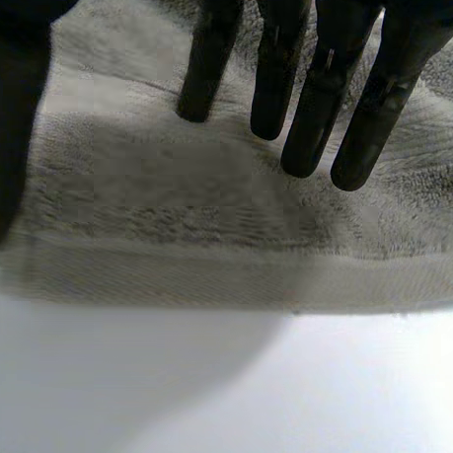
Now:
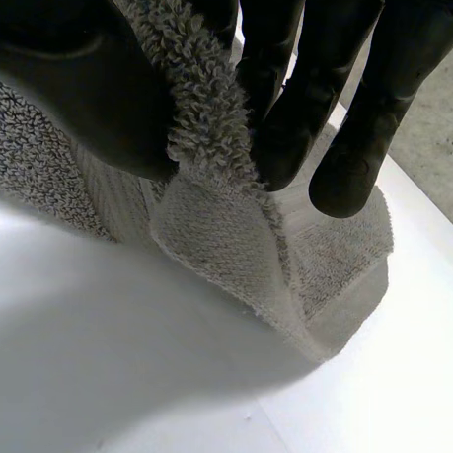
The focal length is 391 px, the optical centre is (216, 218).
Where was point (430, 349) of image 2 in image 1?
out of view
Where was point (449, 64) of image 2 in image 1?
out of view
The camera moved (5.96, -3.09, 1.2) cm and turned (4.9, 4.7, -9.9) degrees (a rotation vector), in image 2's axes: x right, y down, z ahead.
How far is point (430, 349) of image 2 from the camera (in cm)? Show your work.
Match in image 1: out of view, so can't triangulate
Depth ≈ 28.3 cm
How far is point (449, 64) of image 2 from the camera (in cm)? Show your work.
Match in image 1: out of view, so can't triangulate
Depth ≈ 55.9 cm
